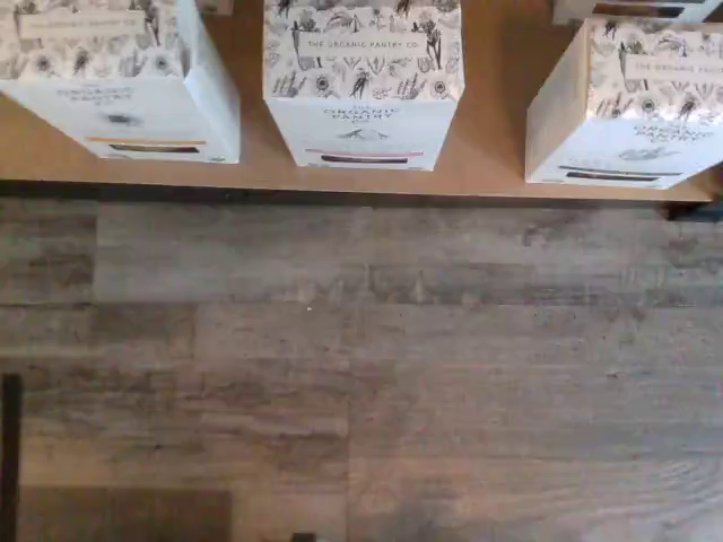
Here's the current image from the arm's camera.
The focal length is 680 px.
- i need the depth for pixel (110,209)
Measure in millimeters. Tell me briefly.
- Depth: 661 mm.
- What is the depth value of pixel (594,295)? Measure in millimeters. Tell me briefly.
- Around 653 mm.
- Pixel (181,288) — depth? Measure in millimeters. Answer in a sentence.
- It's roughly 653 mm from the lens.
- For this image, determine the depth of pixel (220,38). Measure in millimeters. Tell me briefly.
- 601 mm or so.
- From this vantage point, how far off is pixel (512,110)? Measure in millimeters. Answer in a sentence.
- The depth is 596 mm.
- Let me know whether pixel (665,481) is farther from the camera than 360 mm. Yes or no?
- Yes.
